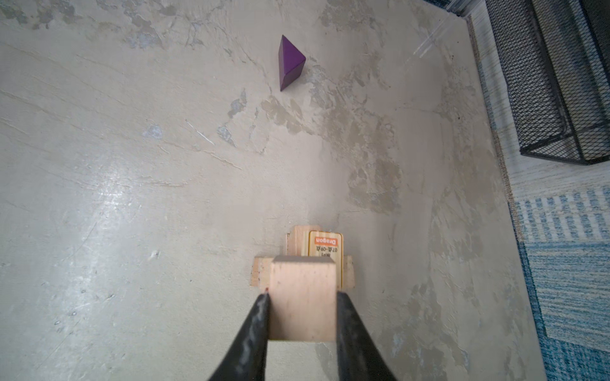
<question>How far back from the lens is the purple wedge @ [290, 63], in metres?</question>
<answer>0.261 metres, roughly.</answer>
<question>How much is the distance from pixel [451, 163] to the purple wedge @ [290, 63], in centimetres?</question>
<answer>roughly 28.8 centimetres</answer>
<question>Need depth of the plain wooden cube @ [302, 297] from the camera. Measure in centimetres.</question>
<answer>Close to 9.0 centimetres.</answer>
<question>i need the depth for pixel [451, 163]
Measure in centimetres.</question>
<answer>Depth: 34.4 centimetres.</answer>
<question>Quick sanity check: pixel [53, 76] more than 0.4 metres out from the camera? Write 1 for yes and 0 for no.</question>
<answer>0</answer>
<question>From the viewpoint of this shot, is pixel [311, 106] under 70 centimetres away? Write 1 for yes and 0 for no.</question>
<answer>1</answer>
